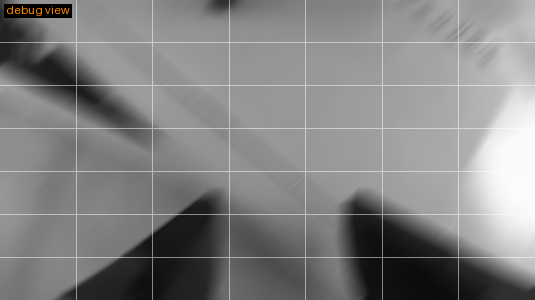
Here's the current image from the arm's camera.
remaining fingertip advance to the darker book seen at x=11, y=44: 1.8 inches
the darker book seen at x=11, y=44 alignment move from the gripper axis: Left 3.6 inches, up 1.5 inches
